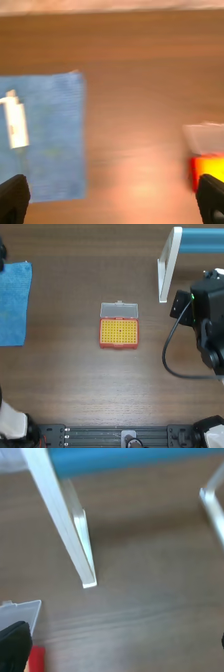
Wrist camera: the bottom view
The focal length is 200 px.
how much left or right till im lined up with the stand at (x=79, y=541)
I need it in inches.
Roughly 2.7 inches to the left.
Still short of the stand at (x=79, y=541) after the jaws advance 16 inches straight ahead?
No
